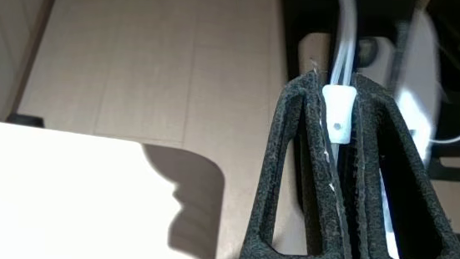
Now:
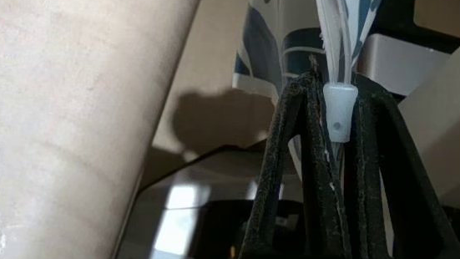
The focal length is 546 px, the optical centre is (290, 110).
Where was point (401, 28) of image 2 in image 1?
hidden
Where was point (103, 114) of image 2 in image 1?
out of view
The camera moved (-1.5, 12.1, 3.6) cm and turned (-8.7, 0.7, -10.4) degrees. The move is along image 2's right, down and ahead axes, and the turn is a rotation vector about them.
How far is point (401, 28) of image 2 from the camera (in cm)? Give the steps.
Same point in image 1: hidden, so can't triangulate
Depth by eye ≈ 44.5 cm
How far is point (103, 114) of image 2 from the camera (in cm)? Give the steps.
Same point in image 1: out of view, so can't triangulate
Depth by eye ≈ 25.9 cm
